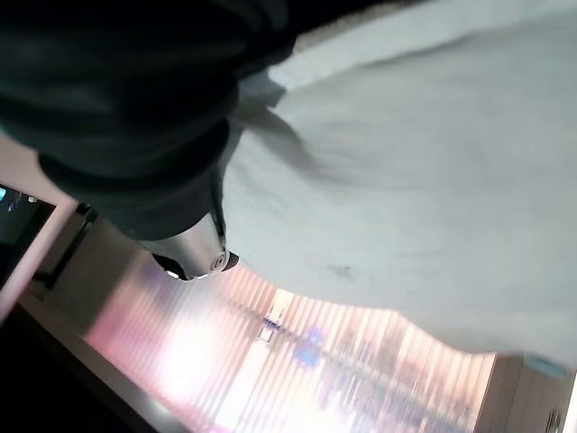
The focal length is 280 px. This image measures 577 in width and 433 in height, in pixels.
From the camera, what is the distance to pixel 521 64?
2.64 inches

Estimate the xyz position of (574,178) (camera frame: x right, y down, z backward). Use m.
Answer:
(0.091, -0.016, -0.085)

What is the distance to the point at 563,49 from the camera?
6.1cm

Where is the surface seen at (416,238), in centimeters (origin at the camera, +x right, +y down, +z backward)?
(5.7, 0.3, -11.6)

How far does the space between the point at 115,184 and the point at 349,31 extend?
0.07 metres

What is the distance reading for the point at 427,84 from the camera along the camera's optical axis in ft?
0.25

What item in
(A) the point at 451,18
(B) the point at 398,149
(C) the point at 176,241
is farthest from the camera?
(C) the point at 176,241

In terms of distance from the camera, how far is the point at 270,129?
9.7 cm

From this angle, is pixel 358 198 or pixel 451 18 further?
pixel 358 198

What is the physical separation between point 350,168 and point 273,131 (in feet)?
0.10

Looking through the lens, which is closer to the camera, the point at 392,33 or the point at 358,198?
the point at 392,33

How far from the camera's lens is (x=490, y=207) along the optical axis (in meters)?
0.10

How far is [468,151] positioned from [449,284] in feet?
0.21

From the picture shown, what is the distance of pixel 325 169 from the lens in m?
0.10

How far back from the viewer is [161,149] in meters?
0.07

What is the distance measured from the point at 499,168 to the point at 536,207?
0.077 feet

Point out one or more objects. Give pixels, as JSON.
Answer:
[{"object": "pillow", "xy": [406, 180]}]

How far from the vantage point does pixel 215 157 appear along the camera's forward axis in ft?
0.30
